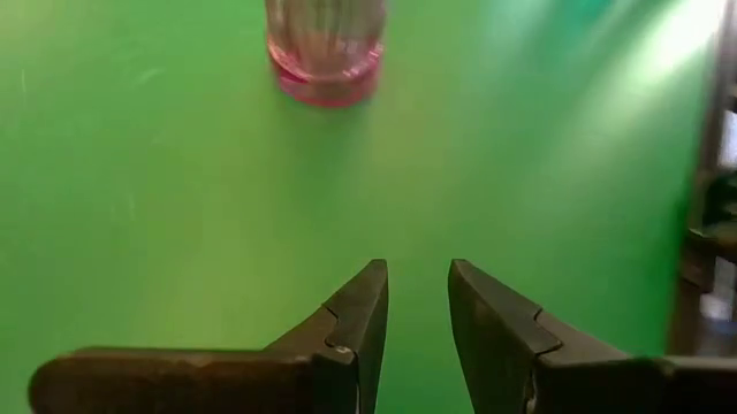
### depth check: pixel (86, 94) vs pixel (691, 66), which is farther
Pixel (691, 66).

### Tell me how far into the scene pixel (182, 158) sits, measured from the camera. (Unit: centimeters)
Approx. 18.3 cm.

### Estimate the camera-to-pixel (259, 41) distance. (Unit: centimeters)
Approx. 22.0 cm.

